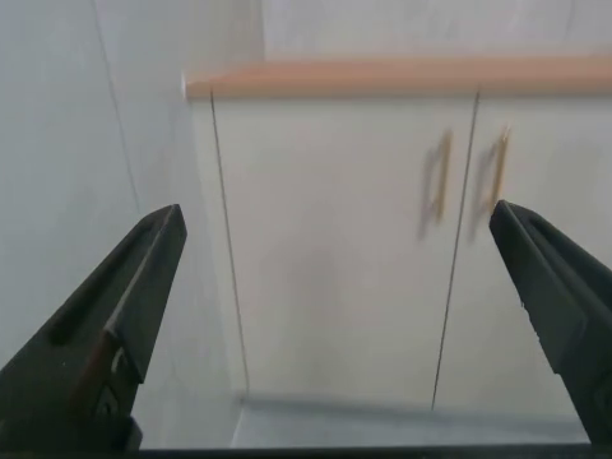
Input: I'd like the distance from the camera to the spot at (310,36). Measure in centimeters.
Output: 114 cm
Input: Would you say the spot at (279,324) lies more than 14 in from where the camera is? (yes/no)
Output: yes
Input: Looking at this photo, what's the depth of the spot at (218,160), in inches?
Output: 27 in
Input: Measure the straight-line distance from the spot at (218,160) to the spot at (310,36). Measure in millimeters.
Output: 628 mm
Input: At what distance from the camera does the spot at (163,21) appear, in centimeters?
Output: 65 cm
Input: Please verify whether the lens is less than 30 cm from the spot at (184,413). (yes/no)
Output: no
